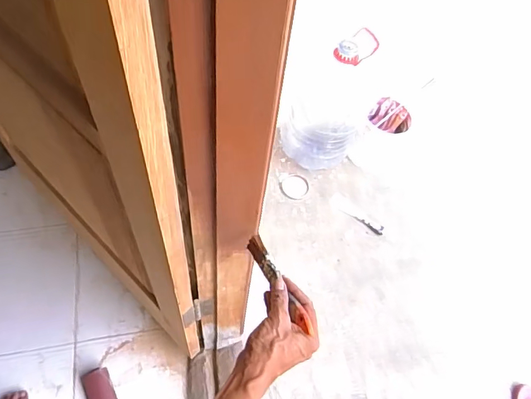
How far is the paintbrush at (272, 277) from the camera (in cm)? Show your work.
Opposite edges: (251, 237), (310, 335)
Physical size across the view ~ 15.4 cm
Apparent size = sqrt((310 - 251)**2 + (335 - 237)**2) = 114 px
Focal length ~ 440 px
Depth = focal length * physical size / apparent size = 440 * 15.4 / 114 = 59.4 cm
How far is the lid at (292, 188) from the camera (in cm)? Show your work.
Opposite edges: (279, 187), (309, 187)
Physical size across the view ~ 10.2 cm
Apparent size = 309 - 279 = 30 px
Depth = focal length * physical size / apparent size = 440 * 10.2 / 30 = 149.6 cm
